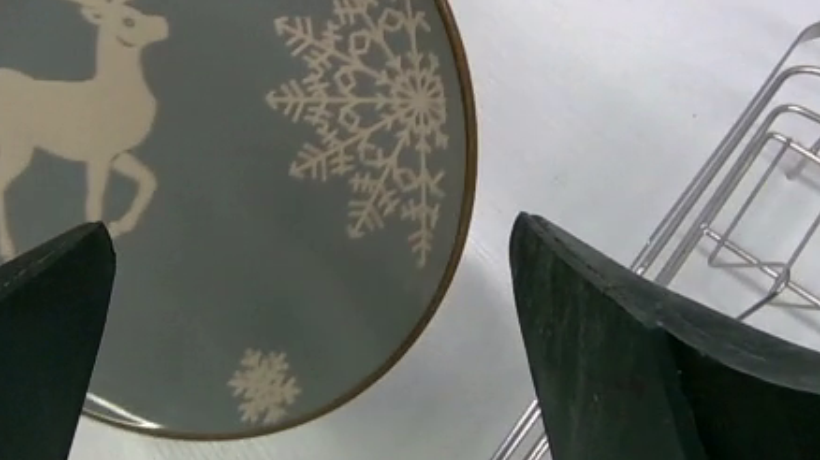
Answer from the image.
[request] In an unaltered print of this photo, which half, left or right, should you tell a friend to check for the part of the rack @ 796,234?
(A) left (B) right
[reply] (B)
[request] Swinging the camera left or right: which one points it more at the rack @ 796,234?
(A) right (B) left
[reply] (A)
